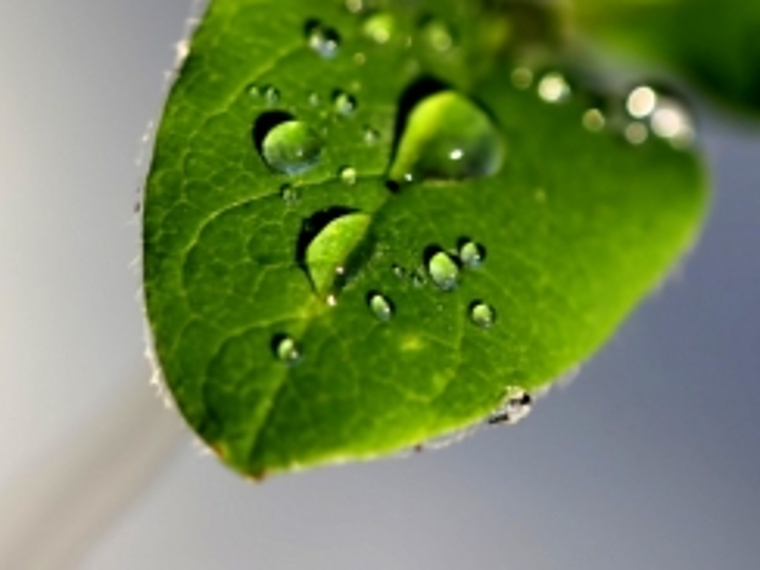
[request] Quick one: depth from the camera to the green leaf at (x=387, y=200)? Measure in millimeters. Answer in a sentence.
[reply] The camera depth at the green leaf at (x=387, y=200) is 74 millimeters.
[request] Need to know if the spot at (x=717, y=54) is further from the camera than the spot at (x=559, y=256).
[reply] Yes.
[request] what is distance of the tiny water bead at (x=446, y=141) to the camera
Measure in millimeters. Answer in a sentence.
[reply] The camera sees the tiny water bead at (x=446, y=141) at a depth of 80 millimeters.
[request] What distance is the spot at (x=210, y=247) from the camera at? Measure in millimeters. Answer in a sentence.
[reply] By my estimate, the spot at (x=210, y=247) is 69 millimeters from the camera.
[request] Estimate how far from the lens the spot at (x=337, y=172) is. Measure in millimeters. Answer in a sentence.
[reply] Along the camera's viewing axis, the spot at (x=337, y=172) is 74 millimeters out.
